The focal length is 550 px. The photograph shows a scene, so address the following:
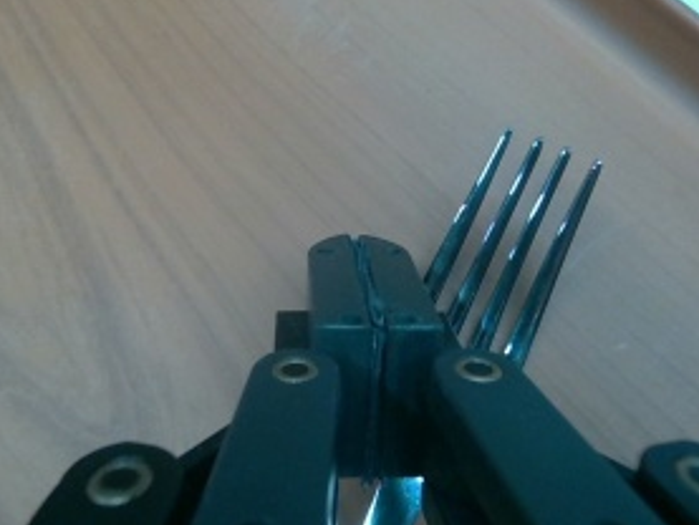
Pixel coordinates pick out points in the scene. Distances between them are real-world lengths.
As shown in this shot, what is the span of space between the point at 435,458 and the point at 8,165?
119mm

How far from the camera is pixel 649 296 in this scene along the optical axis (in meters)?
0.114

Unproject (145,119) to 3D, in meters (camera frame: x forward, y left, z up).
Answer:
(0.129, 0.050, 0.035)

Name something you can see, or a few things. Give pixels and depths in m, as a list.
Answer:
- dark metal fork (500, 294): 0.114 m
- brown wooden tray (26, 135): 0.129 m

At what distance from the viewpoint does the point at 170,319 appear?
11.6 cm

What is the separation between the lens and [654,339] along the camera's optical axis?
0.112 meters

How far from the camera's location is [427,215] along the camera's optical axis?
0.121 meters

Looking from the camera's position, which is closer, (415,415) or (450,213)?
(415,415)

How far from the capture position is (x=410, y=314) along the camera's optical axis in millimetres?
78

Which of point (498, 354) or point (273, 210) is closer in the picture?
point (498, 354)

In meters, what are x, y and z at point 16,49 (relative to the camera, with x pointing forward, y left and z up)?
(0.136, 0.088, 0.056)

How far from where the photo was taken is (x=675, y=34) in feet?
0.397

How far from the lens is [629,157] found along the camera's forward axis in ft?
0.399

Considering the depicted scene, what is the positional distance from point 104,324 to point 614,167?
0.115 m

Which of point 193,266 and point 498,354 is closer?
point 498,354

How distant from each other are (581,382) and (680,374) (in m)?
0.018

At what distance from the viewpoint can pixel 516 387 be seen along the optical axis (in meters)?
0.067
